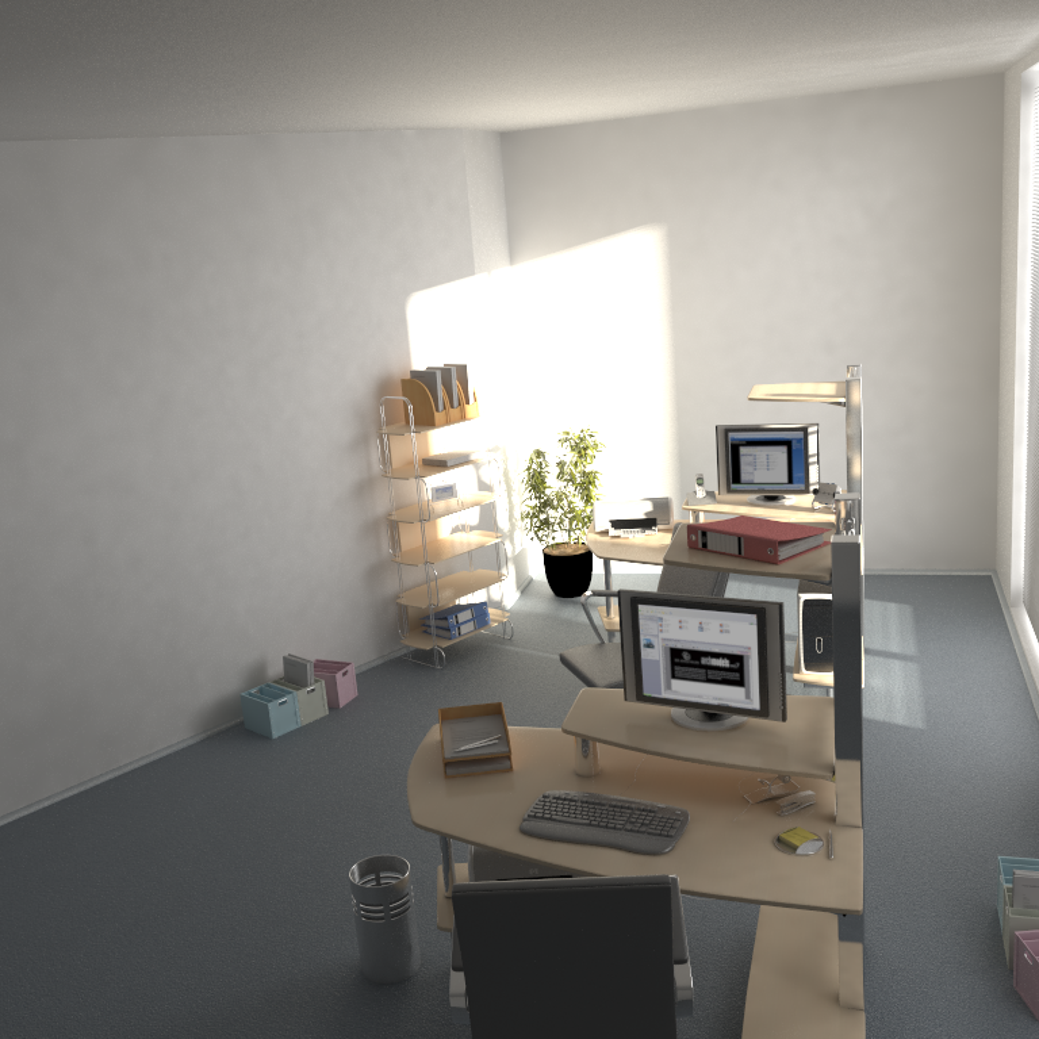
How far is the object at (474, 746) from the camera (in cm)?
393.8
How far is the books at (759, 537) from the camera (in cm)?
352.7
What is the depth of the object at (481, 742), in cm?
396.3
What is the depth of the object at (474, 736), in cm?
403.6
